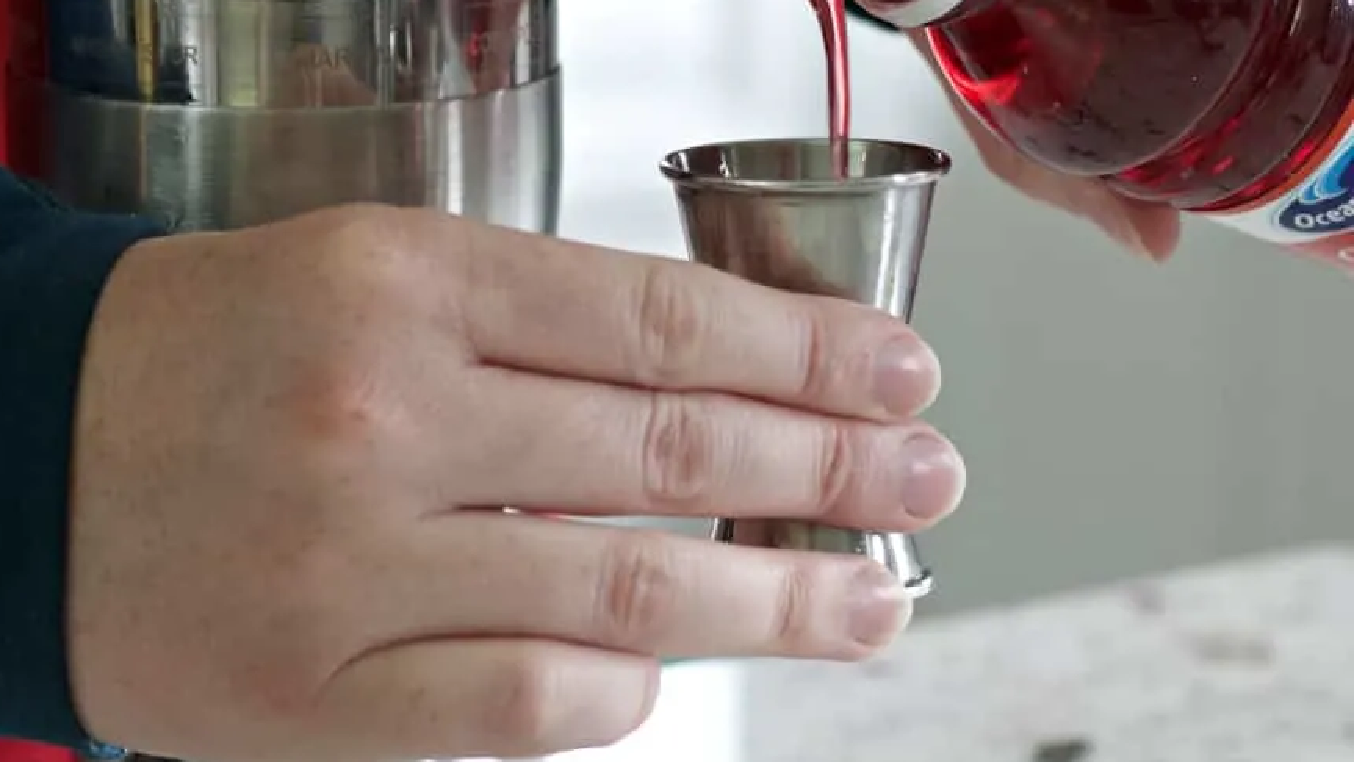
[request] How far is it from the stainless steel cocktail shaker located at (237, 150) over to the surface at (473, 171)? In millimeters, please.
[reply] 41 mm
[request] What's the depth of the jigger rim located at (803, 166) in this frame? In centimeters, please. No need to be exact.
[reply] 62 cm
